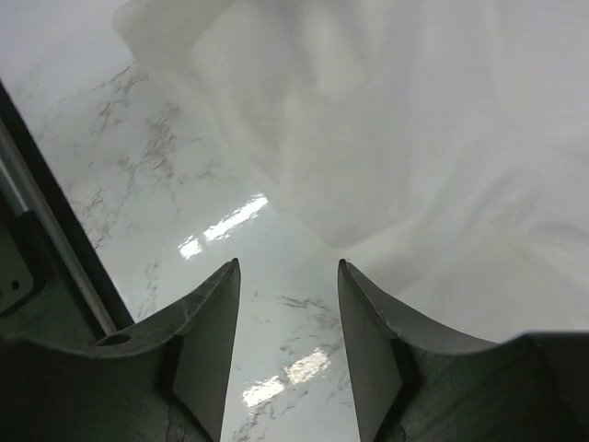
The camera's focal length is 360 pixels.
estimated depth of the surface at (227, 134)	219 mm
estimated depth of the surface at (260, 318)	215 mm
estimated depth of the surface at (437, 311)	196 mm
estimated depth of the surface at (232, 148)	218 mm
estimated depth of the surface at (425, 212)	194 mm
estimated depth of the surface at (24, 156)	248 mm
